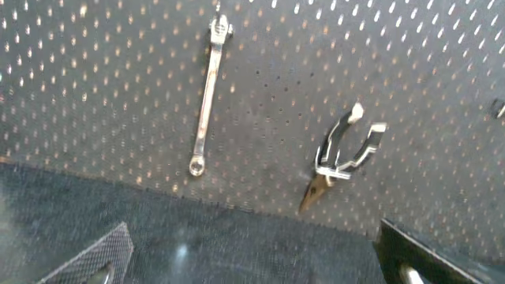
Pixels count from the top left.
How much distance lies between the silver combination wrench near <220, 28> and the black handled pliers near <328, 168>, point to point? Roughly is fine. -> 218 millimetres
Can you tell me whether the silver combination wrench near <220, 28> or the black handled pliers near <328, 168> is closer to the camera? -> the silver combination wrench
